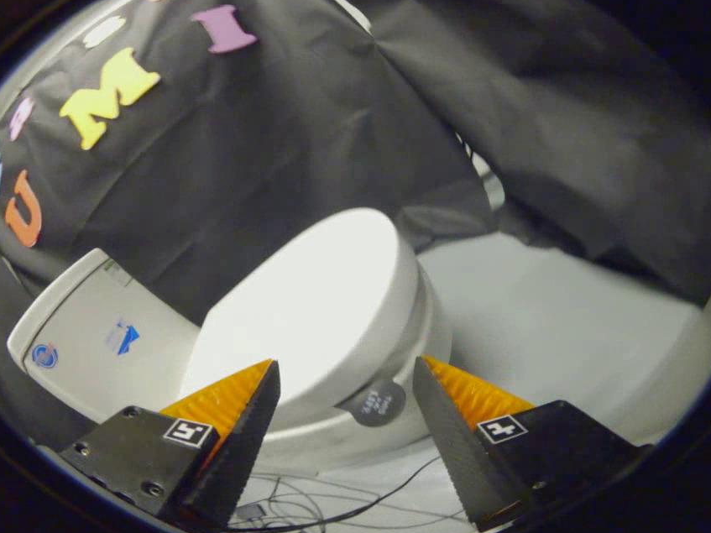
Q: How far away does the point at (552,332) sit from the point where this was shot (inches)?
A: Maybe 17.7 inches.
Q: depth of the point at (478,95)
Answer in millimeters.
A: I'd estimate 439 millimeters.
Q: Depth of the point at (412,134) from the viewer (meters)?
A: 0.816 meters.
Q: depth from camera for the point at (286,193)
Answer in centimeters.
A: I'd say 91.5 centimeters.
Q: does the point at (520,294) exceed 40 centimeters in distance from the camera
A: Yes
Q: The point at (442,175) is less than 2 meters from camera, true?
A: Yes
